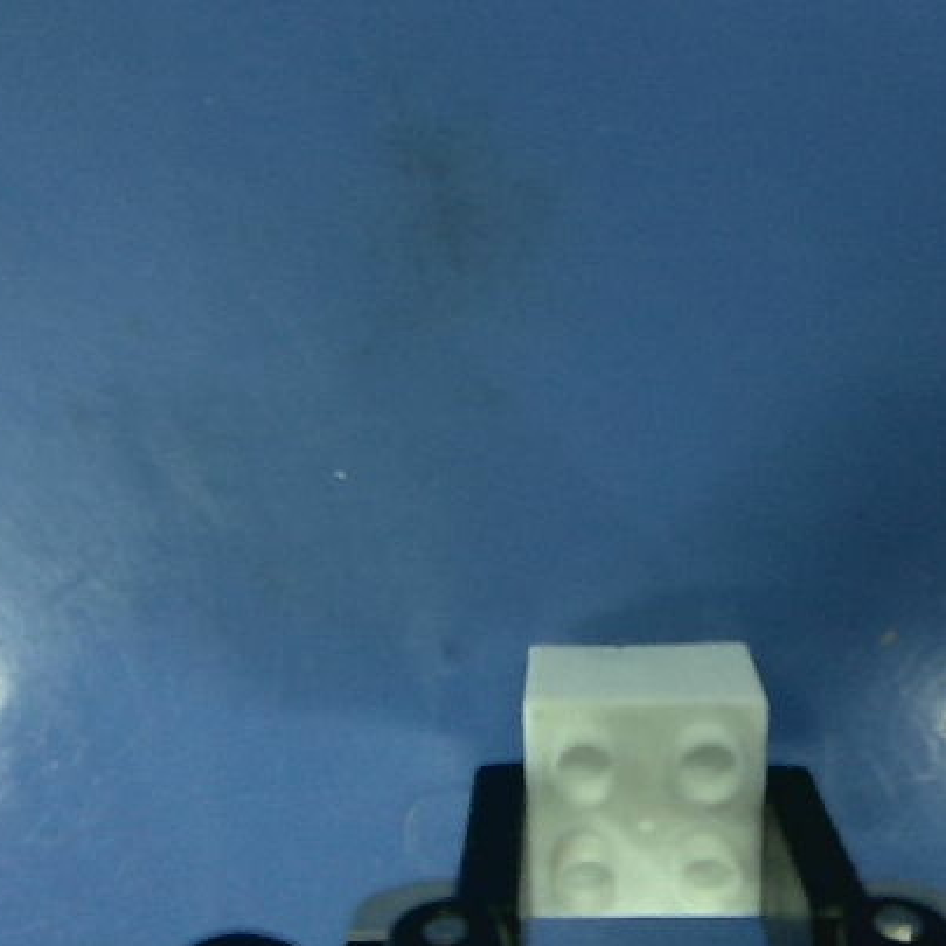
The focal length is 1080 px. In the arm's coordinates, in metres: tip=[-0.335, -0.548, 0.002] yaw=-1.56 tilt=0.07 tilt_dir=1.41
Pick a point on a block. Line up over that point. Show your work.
Block: at (643, 732)
Where the gripper would land: (652, 822)
Error right in the picture ≈ -0.001 m
Error up in the picture ≈ 0.020 m
Picture right, in the arm's axes = (cos(yaw), sin(yaw)) = (cos(-1.56), sin(-1.56)) = (0.011, -1.000)
Picture up, in the arm's axes = (-sin(yaw), cos(yaw)) = (1.000, 0.011)
Move = error right × picture right + error up × picture up = -0.001 × (0.011, -1.000) + 0.020 × (1.000, 0.011) = (0.020, 0.001) m
New position = tip + move = (-0.335, -0.548) + (0.020, 0.001) = (-0.315, -0.547) m
Length of the move = √(0.020² + 0.001²) = 0.02002 m
Lined up to begin with (within 0.02 m)? 0.02002 ≥ 0.02, so no
